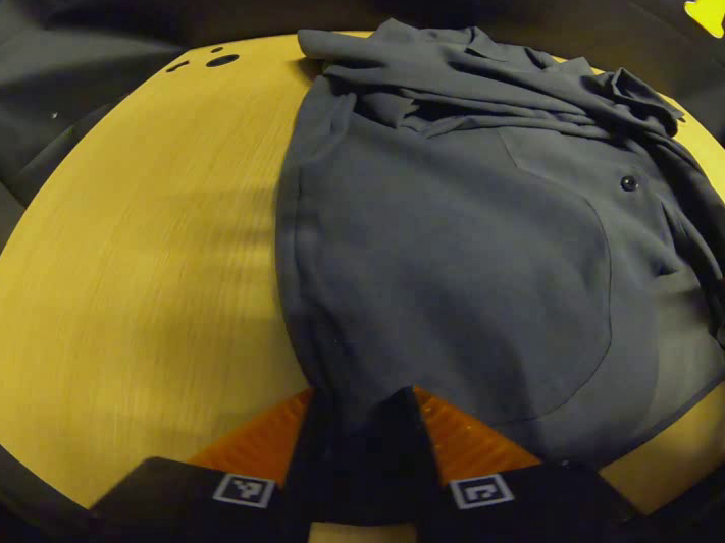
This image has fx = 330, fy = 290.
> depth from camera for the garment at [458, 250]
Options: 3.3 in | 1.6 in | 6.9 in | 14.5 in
6.9 in
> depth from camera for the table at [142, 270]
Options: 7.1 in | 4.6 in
7.1 in
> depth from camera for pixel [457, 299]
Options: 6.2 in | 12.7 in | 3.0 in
6.2 in
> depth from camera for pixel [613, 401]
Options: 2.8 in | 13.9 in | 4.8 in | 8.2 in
4.8 in
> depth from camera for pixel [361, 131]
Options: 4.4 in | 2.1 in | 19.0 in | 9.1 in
9.1 in
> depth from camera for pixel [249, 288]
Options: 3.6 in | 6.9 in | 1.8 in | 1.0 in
6.9 in
